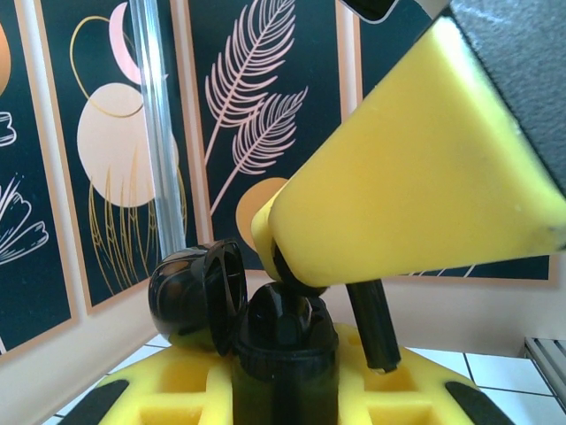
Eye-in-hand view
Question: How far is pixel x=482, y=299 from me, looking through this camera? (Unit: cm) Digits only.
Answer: 64.7

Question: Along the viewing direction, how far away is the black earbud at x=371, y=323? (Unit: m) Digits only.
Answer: 0.063

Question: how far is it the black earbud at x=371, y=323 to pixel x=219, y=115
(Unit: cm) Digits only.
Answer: 74.5

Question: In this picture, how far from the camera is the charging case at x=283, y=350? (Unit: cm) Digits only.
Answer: 7.0

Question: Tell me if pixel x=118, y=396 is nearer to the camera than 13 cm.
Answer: Yes

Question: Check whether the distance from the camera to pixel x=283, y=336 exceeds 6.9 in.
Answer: No

